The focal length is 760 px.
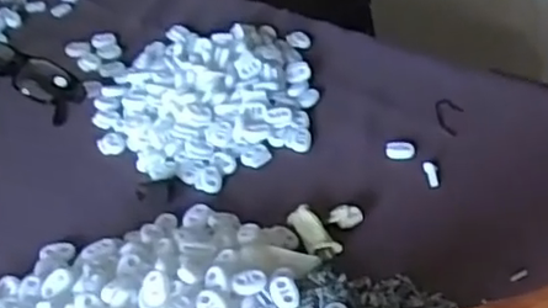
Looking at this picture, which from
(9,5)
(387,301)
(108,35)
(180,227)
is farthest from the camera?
(9,5)

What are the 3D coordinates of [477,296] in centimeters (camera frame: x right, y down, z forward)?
(12.5, 8.8, 45.8)

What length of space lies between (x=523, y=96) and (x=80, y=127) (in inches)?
13.95

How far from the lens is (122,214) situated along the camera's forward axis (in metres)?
0.539

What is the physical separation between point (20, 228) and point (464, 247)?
30.7 cm

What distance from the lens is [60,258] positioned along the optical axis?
1.642 ft

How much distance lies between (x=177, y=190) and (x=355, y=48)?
22.3 cm

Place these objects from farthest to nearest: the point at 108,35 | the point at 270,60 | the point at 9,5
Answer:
1. the point at 9,5
2. the point at 108,35
3. the point at 270,60

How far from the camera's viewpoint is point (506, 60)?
217.0 centimetres

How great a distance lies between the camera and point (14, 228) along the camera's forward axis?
21.11 inches

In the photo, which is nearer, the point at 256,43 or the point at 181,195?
the point at 181,195

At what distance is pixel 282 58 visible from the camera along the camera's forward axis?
0.652 meters

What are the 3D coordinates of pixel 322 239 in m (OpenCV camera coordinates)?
(0.031, 0.055, 0.483)

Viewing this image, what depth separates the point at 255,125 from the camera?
23.00 inches

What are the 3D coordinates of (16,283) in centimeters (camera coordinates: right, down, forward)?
(-16.0, 8.1, 47.6)

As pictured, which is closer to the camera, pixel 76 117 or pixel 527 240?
pixel 527 240

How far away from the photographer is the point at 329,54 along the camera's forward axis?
66.8 cm

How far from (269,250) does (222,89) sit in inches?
7.03

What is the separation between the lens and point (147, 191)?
54.4cm

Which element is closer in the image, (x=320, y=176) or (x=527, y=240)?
(x=527, y=240)

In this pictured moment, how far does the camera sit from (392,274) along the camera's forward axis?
0.473m

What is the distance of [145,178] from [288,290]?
6.71 inches

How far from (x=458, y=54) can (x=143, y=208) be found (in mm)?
1757
